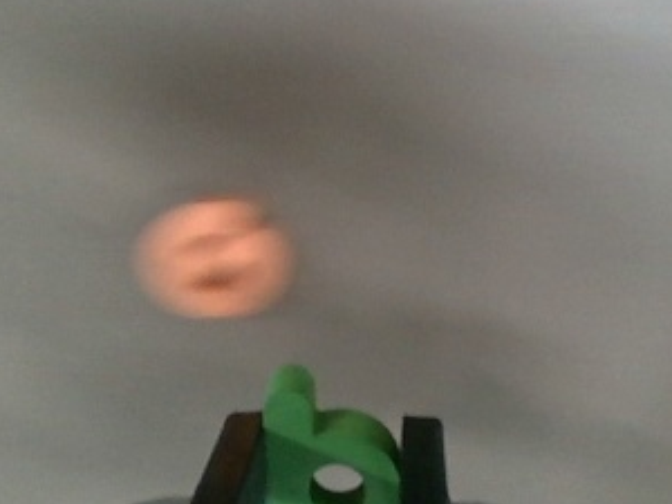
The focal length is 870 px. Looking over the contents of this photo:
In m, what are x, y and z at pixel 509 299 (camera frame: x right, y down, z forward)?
(0.039, 0.010, 0.195)

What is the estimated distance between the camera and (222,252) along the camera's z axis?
0.623 ft

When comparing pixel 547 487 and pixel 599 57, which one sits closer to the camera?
pixel 599 57

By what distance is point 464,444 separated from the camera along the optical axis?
209 millimetres

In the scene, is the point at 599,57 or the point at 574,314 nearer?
the point at 599,57

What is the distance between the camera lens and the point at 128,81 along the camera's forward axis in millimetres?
184

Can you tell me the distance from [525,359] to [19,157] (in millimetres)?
121

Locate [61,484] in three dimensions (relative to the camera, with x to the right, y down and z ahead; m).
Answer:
(-0.066, 0.055, 0.221)

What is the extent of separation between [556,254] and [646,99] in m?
0.039

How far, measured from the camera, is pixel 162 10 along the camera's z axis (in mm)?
178

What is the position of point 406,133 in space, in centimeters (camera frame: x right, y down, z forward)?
(1.5, -2.6, 18.4)

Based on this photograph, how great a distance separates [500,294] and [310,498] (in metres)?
0.066

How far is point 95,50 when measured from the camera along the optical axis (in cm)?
18.3

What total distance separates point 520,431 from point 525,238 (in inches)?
1.87

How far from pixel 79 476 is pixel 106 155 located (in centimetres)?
8.0

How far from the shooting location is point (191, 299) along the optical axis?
0.195 metres

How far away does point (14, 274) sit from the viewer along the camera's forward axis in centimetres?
20.2

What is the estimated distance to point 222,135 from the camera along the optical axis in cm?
18.7

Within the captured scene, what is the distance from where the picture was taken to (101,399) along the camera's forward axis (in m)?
0.212
